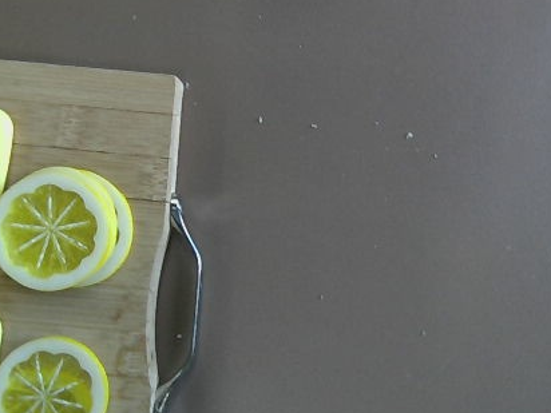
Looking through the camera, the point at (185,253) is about 13.1 in away.
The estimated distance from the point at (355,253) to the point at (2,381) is 7.5 in.
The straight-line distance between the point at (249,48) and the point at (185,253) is 4.6 in.
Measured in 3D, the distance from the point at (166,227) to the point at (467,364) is 7.0 in.
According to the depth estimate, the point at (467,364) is 13.1 in from the camera.
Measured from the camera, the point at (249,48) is 13.2 in away.
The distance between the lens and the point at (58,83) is 12.6 in.
